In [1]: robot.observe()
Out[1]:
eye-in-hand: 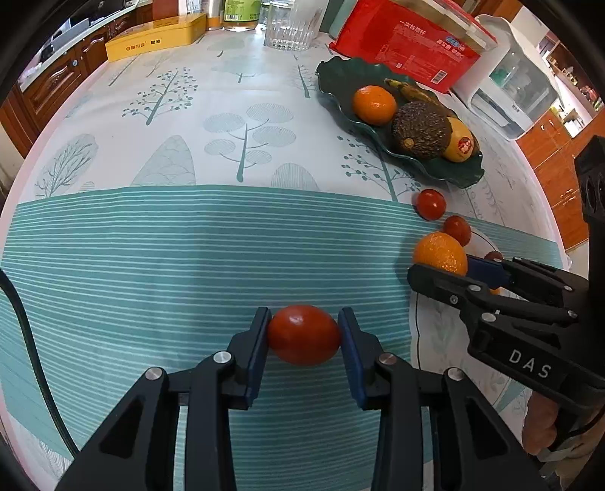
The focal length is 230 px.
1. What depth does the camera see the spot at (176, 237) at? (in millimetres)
135
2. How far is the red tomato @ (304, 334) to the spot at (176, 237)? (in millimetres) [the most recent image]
102
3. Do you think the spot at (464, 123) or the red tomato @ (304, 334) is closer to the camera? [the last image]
red tomato @ (304, 334)
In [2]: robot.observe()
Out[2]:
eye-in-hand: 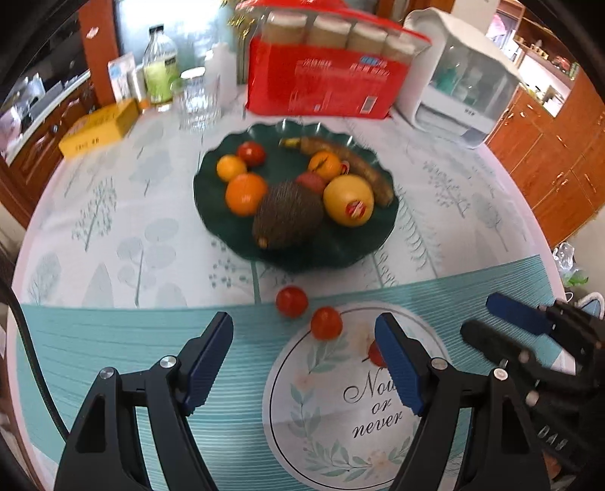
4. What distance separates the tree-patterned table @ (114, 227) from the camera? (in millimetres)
224
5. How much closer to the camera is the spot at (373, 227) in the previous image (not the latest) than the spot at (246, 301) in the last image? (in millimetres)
40
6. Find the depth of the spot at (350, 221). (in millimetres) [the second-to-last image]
167
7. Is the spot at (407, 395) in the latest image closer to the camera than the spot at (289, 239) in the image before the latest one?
Yes.
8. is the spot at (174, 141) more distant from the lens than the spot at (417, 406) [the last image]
Yes.
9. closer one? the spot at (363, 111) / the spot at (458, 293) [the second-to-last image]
spot at (458, 293)
